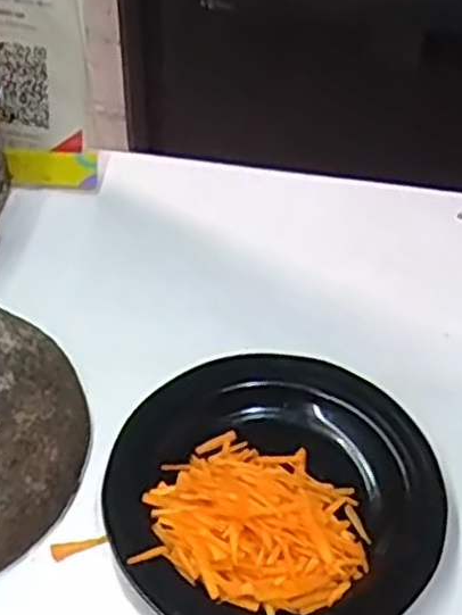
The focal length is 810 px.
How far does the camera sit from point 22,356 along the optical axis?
0.577m

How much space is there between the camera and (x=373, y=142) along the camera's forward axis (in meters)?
1.643

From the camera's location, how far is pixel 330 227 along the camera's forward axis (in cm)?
74.8

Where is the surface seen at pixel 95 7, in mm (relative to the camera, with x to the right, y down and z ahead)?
(-297, -653, 1829)

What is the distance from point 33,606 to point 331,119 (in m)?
1.278

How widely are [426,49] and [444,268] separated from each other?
2.347 feet

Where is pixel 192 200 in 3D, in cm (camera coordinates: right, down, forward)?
(-3.6, -10.1, 78.6)

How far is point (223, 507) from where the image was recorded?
1.679 feet

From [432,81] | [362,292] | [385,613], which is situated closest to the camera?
[385,613]

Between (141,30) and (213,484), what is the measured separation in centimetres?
136.3

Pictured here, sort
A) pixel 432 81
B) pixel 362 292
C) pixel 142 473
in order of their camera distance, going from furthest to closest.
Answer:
pixel 432 81, pixel 362 292, pixel 142 473

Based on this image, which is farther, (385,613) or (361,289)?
(361,289)

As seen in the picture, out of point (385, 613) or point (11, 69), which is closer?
point (385, 613)

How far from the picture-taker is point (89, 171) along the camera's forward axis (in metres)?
0.799

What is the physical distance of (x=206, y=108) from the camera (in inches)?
68.82

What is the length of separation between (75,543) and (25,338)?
0.155m

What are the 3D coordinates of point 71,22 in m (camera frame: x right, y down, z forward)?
(-0.138, -0.246, 0.724)

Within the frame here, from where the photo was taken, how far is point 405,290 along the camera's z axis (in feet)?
2.344

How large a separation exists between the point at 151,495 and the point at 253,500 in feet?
0.252

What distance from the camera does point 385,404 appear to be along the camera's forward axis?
1.952 ft

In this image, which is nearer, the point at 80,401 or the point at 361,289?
the point at 80,401

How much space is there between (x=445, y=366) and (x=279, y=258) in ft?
0.567

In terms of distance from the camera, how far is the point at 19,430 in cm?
54.2
